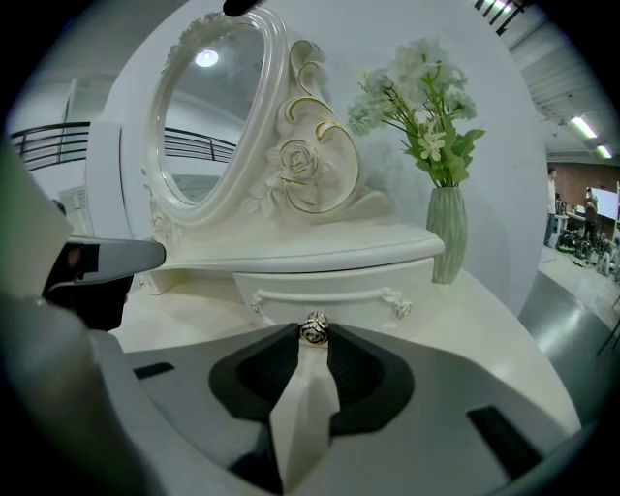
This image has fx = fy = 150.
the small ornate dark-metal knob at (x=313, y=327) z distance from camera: 10.1 cm.
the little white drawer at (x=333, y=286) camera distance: 10.0 cm.
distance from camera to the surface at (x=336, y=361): 8.3 cm.
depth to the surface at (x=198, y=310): 21.1 cm.
